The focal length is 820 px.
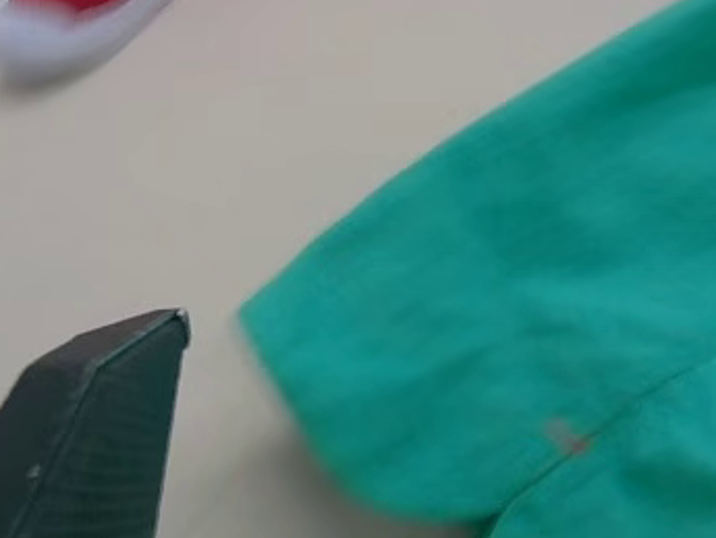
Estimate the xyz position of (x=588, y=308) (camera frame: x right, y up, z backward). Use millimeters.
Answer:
(61, -10, -215)

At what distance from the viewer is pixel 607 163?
22.8 centimetres

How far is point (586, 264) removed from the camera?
22.1cm

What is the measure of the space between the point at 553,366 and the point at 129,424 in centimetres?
14.8

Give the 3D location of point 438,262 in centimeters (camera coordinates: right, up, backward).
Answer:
(2.1, 0.2, -21.4)

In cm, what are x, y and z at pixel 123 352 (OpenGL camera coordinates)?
(-2.3, -0.8, -8.0)

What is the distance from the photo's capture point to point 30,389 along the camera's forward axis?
0.239 ft

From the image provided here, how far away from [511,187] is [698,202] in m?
0.053

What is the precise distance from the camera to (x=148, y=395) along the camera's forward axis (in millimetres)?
85

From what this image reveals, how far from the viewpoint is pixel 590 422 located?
0.202 metres

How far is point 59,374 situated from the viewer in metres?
0.074

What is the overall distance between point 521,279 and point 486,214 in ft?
0.064

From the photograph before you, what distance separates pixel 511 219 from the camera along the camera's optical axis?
0.221 metres

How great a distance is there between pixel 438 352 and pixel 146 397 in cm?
12.9

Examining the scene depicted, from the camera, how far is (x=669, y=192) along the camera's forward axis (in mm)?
226

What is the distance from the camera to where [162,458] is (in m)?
0.091

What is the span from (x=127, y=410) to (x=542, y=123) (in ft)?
0.563

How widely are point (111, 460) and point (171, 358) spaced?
0.90 inches
